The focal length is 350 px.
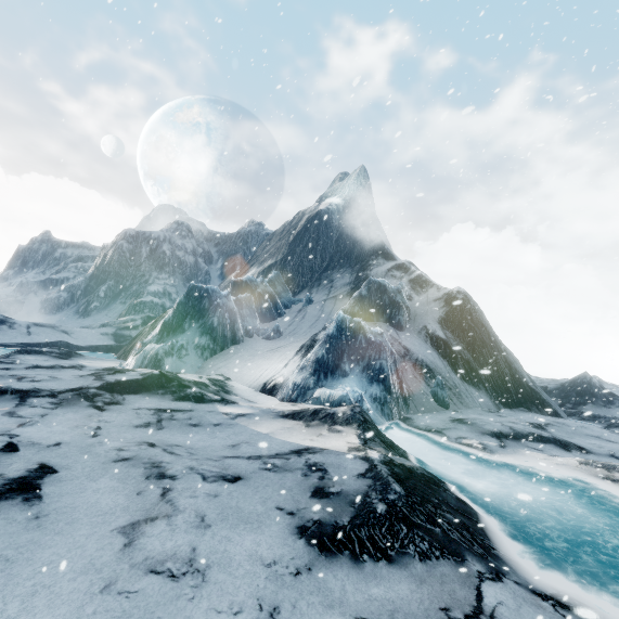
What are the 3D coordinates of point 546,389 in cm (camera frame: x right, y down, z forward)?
(2684, 907, 3898)

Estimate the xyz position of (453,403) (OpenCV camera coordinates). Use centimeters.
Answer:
(980, 641, 2343)

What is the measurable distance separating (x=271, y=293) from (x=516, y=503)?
30552 millimetres

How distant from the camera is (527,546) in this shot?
777 centimetres

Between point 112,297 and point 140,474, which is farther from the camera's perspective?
point 112,297

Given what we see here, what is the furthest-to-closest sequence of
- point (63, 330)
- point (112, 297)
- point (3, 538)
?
point (112, 297), point (63, 330), point (3, 538)

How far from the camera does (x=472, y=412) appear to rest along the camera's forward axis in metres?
22.5

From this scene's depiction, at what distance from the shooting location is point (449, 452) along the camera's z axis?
14.8m

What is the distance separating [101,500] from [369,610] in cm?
534

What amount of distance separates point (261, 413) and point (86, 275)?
69.2m

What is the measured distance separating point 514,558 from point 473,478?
5.56 m

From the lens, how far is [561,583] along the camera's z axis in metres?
6.41

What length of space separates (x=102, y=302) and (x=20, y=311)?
44.4 ft

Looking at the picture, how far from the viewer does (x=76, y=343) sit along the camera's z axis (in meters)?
40.5

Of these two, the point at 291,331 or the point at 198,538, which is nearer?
the point at 198,538

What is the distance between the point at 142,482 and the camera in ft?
24.8

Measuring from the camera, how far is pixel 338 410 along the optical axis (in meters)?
14.5

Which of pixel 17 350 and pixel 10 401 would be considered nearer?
pixel 10 401

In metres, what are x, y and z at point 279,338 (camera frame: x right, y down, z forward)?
(-2.70, 2.62, 30.93)

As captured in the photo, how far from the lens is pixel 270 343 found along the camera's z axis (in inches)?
1175

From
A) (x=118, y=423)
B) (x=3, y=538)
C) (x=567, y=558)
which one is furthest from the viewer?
(x=118, y=423)

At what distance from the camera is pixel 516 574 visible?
6.23 meters

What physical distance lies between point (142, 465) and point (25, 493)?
232cm
